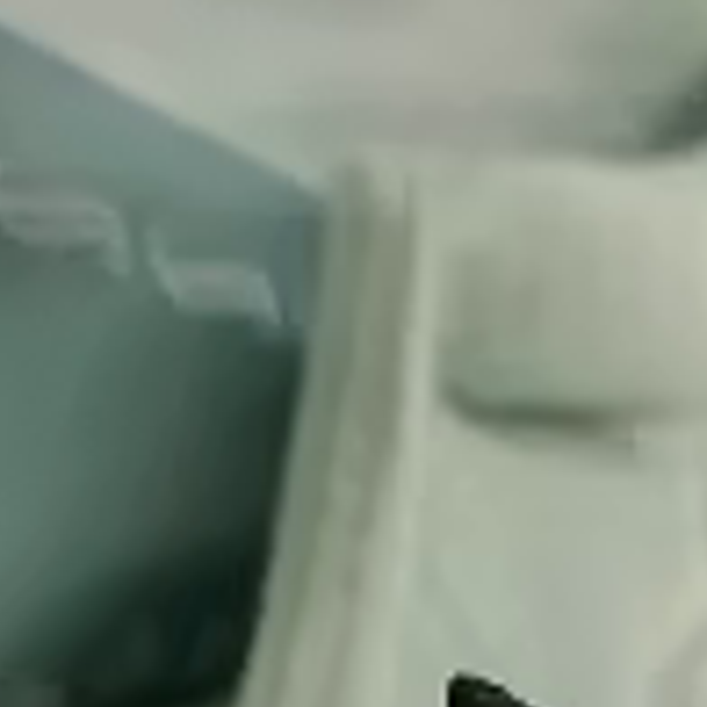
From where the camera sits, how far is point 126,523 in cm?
26.5

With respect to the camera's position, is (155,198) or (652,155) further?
(652,155)

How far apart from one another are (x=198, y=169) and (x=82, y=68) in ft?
0.090

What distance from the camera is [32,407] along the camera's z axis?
24.1 centimetres

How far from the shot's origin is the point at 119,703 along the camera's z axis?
282mm

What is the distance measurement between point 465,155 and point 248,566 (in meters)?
0.077

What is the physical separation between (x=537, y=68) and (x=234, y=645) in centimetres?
11.0

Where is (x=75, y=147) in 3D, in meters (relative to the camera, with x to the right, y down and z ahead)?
(-0.036, -0.027, 0.227)

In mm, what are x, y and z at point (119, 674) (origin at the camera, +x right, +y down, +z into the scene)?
(-38, 52, 279)

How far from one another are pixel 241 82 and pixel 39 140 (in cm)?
3.4

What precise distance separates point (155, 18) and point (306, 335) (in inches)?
2.54

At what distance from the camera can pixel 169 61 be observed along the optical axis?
233mm

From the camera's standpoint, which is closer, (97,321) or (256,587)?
(97,321)

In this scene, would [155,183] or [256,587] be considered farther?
[256,587]

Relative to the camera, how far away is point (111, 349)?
248 mm

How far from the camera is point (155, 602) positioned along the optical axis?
0.912ft

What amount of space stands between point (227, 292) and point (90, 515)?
1.55 inches

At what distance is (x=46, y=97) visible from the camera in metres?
0.221

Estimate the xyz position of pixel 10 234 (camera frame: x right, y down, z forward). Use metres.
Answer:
(-0.045, -0.016, 0.225)

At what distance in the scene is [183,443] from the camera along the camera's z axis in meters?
0.267

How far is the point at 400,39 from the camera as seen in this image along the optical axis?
264 mm
